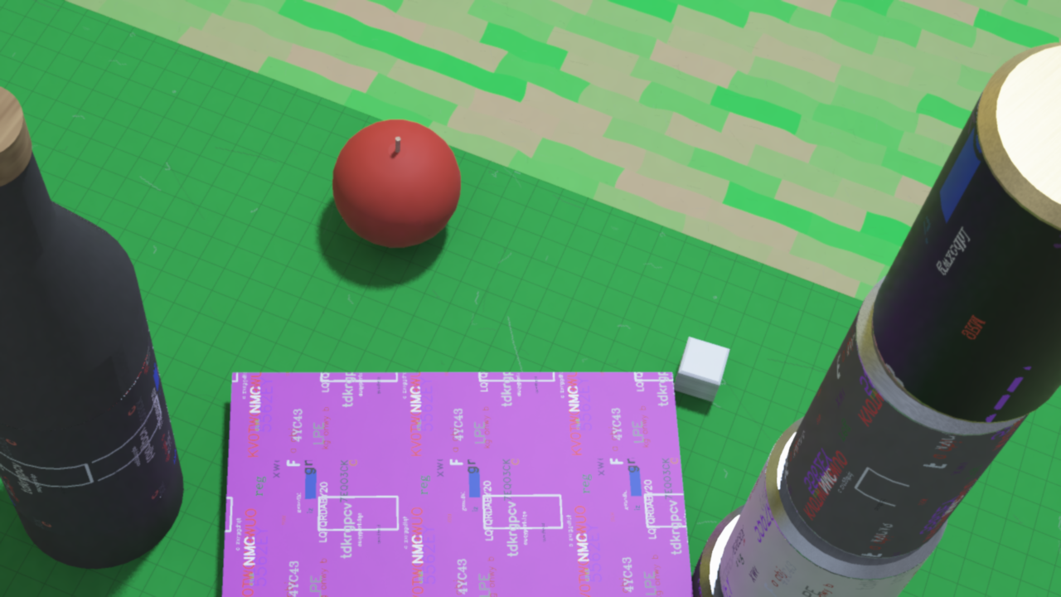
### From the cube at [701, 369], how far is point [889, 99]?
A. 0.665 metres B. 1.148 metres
B.

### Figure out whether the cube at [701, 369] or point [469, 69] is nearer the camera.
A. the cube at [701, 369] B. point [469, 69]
A.

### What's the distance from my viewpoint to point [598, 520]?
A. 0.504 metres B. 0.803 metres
B.

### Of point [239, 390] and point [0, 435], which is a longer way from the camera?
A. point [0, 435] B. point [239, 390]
B.

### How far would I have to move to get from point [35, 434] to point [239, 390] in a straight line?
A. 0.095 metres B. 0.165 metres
B.

